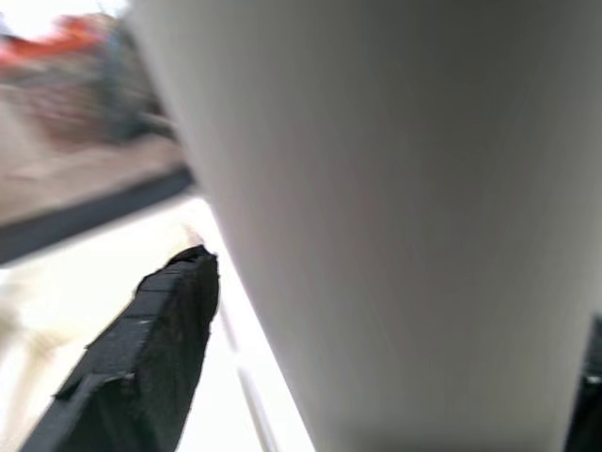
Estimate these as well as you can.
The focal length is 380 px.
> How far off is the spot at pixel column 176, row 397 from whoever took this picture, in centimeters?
7.1
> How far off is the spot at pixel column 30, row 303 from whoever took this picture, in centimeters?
44.8
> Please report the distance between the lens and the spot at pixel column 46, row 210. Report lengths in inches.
29.5
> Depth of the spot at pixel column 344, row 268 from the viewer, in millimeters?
49
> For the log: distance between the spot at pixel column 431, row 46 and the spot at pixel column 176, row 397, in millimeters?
70
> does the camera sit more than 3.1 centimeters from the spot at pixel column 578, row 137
Yes
